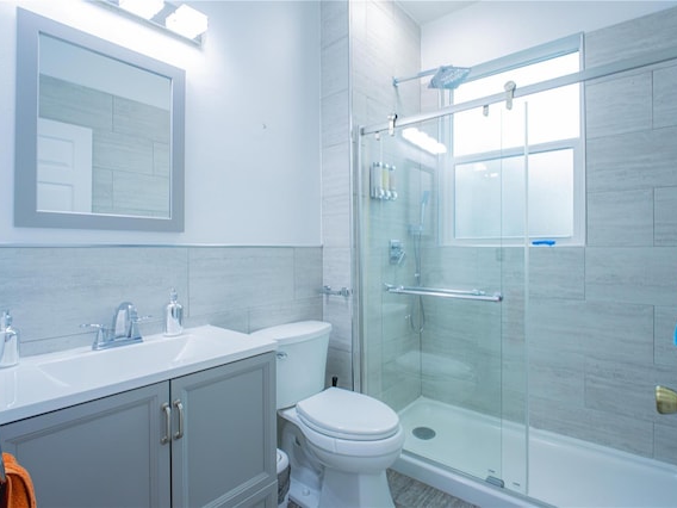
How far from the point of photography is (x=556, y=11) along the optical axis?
211cm

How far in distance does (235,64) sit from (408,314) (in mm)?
1664

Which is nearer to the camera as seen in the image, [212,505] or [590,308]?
[212,505]

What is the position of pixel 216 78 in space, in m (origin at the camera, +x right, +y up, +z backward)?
(-0.57, 0.82, -1.69)

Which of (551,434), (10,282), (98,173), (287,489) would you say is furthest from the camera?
(551,434)

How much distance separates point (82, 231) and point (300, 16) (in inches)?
66.5

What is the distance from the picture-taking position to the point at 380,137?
2122 millimetres

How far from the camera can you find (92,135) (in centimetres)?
134

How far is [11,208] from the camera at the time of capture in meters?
1.16

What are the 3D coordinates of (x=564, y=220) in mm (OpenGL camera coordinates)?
(1353, 204, -2113)

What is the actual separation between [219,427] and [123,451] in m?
0.28

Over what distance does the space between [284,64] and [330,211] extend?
0.85 metres

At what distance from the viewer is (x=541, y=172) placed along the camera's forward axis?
2215mm

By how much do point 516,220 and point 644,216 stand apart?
669 mm

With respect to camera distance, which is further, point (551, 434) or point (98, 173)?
point (551, 434)

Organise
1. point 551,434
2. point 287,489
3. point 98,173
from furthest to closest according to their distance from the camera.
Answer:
point 551,434, point 287,489, point 98,173

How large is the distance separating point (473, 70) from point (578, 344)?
1.89 m

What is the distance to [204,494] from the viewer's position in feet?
3.73

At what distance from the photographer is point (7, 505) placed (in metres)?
0.49

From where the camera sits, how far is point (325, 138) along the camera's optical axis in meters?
2.19

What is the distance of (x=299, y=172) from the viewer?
209 centimetres

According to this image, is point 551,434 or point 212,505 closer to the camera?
point 212,505

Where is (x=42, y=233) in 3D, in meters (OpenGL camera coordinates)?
(-0.97, 0.07, -1.21)
